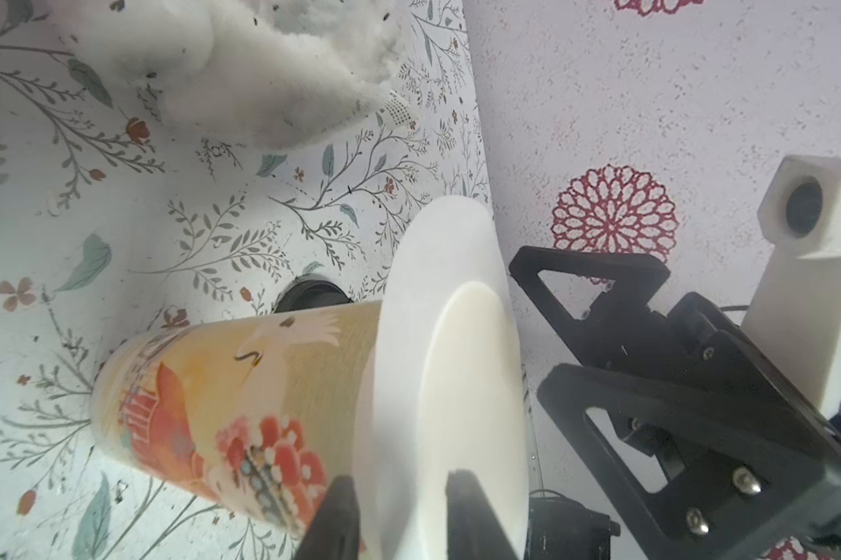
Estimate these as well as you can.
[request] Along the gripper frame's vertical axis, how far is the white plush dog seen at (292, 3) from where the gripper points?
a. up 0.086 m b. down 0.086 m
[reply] a
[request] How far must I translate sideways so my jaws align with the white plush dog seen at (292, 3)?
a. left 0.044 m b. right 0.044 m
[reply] a
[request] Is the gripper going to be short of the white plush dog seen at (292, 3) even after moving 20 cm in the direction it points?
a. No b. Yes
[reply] a
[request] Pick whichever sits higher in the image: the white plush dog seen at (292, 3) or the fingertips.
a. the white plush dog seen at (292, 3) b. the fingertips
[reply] a
